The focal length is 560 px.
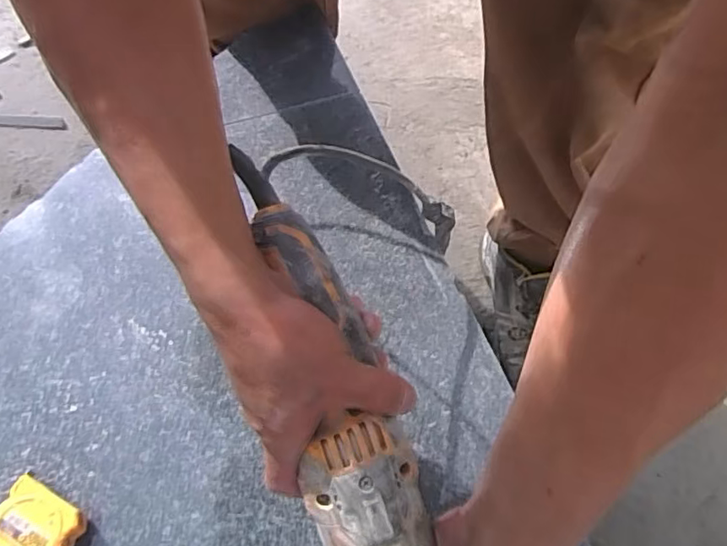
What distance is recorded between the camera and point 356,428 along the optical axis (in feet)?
0.997

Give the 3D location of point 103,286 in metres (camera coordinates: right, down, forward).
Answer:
(-0.234, 0.012, 0.487)

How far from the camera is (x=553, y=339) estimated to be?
0.240 meters

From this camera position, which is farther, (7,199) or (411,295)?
(7,199)

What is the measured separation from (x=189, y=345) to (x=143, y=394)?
0.178 feet

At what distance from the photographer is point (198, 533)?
1.339 feet

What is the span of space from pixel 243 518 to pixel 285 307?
0.225 metres

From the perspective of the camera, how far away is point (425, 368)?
0.487 metres

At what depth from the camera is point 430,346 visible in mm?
496

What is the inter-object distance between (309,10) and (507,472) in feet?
1.880

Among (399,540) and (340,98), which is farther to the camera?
(340,98)

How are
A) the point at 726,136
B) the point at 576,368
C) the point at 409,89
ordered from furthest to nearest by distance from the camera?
the point at 409,89, the point at 576,368, the point at 726,136

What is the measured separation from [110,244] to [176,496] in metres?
0.235

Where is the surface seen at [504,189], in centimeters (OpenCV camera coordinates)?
(15.4, -9.1, 62.8)

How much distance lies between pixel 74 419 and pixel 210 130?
0.291 metres

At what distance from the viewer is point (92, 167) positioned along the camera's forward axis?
1.751 ft

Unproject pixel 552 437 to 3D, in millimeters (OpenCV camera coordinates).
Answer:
(81, 71, 245)

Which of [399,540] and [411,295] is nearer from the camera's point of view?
[399,540]

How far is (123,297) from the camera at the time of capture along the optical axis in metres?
0.484

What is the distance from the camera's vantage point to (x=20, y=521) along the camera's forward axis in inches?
14.61

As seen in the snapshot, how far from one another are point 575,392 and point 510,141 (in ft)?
1.375

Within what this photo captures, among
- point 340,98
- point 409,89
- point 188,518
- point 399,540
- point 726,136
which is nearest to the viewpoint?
point 726,136

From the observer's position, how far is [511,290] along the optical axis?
71.8cm
